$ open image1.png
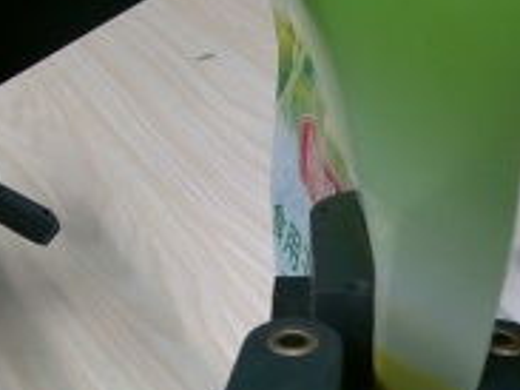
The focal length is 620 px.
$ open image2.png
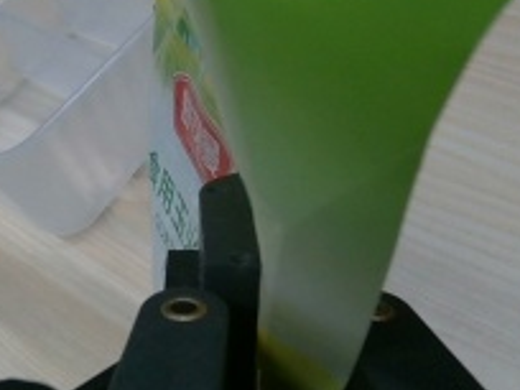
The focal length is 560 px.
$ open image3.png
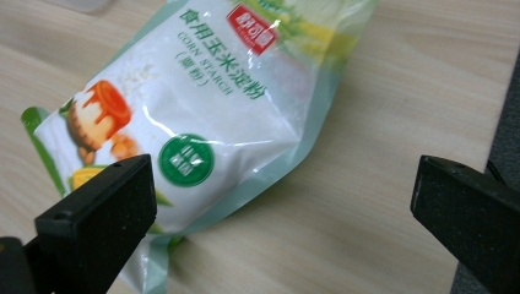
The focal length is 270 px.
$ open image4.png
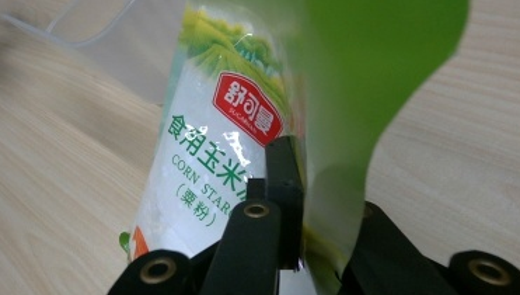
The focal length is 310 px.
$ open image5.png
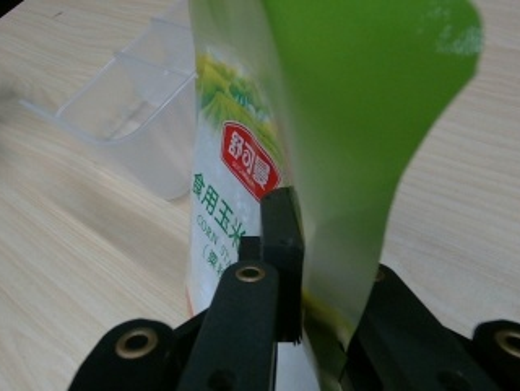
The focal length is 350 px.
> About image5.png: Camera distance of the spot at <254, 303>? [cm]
I'd say 6.5cm.
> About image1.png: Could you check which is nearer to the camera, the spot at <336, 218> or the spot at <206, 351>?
The spot at <336, 218> is nearer.
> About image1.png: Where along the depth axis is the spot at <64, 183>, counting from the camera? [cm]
43.3cm from the camera.
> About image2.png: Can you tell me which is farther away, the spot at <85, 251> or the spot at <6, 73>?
The spot at <6, 73> is farther.
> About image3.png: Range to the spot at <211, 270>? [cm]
That's 15.1cm.
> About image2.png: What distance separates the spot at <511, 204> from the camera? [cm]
Somewhere near 29.2cm.
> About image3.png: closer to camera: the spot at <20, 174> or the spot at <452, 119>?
The spot at <452, 119> sits closer.
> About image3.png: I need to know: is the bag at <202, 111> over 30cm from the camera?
No
